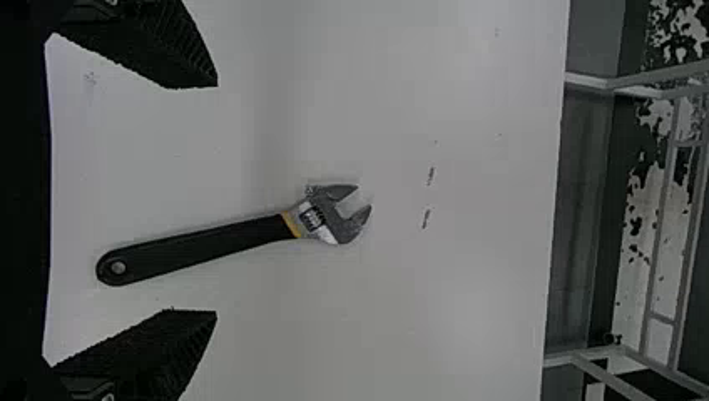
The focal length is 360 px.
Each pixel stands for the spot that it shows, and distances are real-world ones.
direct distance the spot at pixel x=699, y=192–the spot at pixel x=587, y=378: 83 centimetres.
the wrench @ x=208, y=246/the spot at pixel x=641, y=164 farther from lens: The spot at pixel x=641, y=164.
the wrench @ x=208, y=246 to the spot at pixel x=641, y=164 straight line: 169 centimetres.
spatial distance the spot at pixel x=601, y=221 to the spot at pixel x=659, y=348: 66 centimetres.
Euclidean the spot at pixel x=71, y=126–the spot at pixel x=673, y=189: 191 centimetres.
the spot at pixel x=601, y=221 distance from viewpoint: 138 centimetres.
